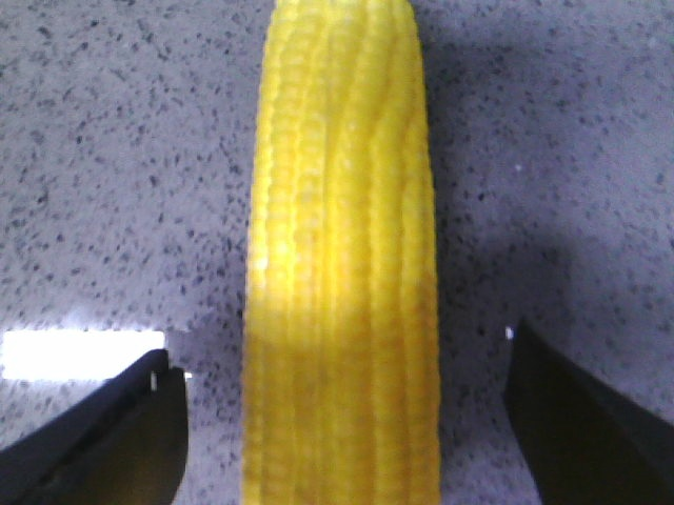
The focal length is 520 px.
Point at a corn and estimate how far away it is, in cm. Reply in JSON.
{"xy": [342, 379], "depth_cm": 11.6}
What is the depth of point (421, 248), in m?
0.126
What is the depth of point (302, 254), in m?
0.121
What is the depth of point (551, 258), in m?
0.170
